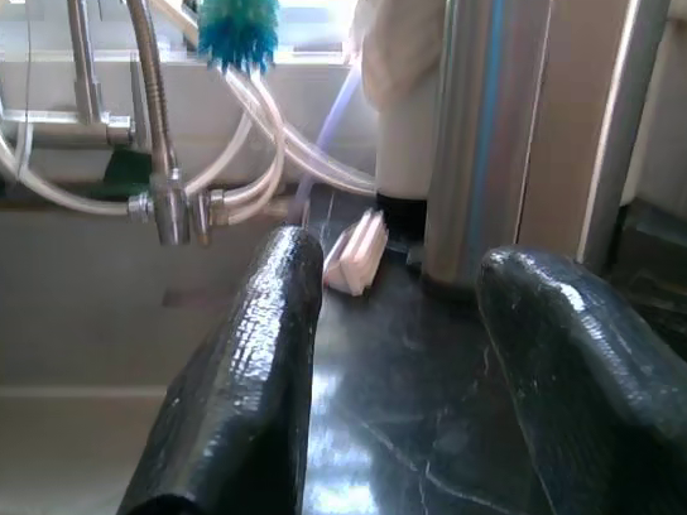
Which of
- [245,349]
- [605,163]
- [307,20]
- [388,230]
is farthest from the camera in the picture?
[307,20]

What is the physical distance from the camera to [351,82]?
0.459 m

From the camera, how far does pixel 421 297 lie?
0.307 metres

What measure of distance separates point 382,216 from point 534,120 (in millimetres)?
141

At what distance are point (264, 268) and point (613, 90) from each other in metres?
0.245

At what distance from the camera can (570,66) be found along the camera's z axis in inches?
9.86

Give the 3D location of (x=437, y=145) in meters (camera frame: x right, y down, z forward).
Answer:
(0.055, -0.066, 0.298)

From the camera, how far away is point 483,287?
0.095 metres

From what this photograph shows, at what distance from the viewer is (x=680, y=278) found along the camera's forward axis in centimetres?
34.8

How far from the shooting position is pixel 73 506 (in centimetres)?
44.0

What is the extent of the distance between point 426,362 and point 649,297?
0.169m

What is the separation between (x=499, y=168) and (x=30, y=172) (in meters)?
0.397

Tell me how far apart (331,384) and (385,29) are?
243 mm

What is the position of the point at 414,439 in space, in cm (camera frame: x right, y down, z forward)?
(2.8, 7.1, 20.4)

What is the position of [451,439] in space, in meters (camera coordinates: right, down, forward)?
(0.042, 0.071, 0.203)

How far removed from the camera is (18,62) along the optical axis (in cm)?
45.1

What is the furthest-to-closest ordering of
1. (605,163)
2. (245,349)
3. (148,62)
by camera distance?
(148,62) > (605,163) > (245,349)

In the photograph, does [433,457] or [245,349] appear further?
[433,457]

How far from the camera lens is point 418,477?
0.188m

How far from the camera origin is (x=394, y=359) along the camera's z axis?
9.93 inches

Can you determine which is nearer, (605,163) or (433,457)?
(433,457)

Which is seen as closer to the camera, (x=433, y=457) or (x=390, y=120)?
(x=433, y=457)

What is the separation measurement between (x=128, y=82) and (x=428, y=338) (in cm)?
36.2
